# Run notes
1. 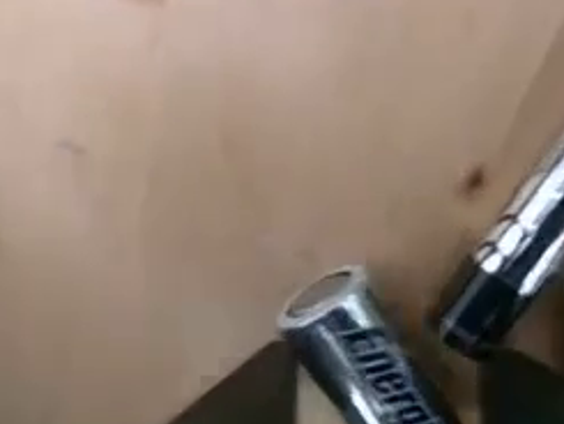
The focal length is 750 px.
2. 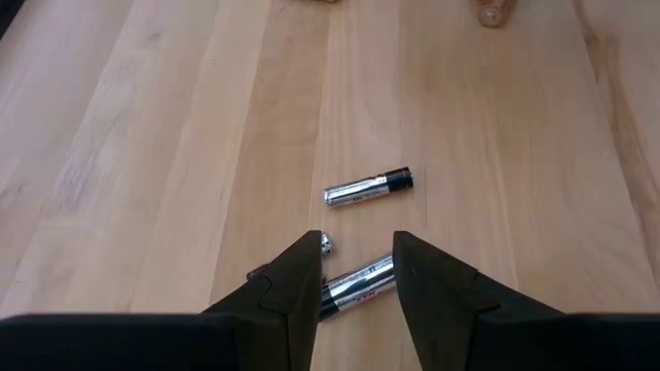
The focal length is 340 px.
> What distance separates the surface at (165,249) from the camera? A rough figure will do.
about 18 cm
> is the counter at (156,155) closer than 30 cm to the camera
yes
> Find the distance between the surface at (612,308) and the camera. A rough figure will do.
about 12 cm
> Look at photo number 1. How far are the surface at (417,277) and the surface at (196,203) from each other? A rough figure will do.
about 3 cm
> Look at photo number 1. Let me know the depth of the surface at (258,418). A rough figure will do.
about 8 cm
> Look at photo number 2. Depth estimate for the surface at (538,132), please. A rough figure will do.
about 16 cm
